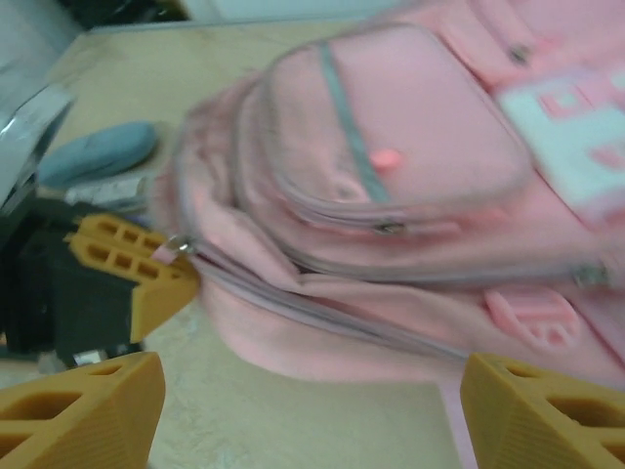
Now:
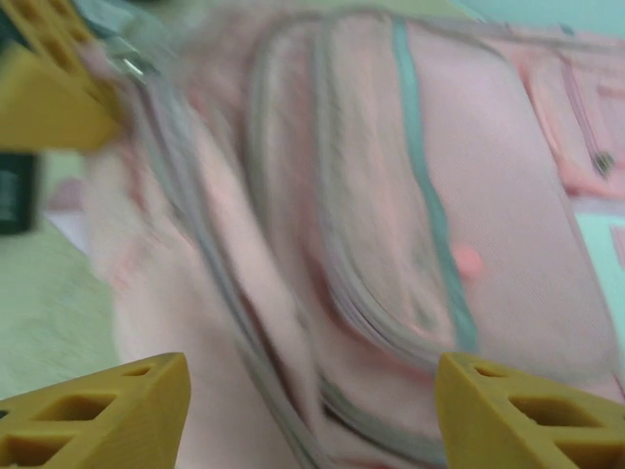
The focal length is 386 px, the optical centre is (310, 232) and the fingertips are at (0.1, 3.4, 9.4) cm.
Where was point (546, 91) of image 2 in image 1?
[454, 27]
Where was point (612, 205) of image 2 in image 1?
[537, 81]
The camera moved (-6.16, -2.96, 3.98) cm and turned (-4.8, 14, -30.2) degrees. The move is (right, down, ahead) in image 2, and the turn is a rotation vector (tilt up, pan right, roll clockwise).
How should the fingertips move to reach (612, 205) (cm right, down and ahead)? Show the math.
Match in image 1: (537, 81)
Lens distortion: small
Corrected for the turn = (537, 81) rotated by (4.8, -14, 30.2) degrees = (477, 165)
Disparity in x = 477 − 612 = -135 px
Pixels from centre = 477 − 310 = 167 px
Depth = (focal length × move right − pixels from centre × move ahead) ÷ disparity = (386 × (-6.16) − 167 × 3.98) ÷ (-135) = (-2377.76 − 664.66) ÷ (-135) = -3042.42 ÷ (-135) = 22.5 cm
Right of the camera ≈ 17.9 cm
Down from the camera ≈ -1.6 cm
From the fingertips = (right, down, depth) − fingertips = (17.9, -1.6, 22.5) − (0.1, 3.4, 9.4) = (17.8, -5.0, 13.1) cm
Is that point where the fingertips would close? no
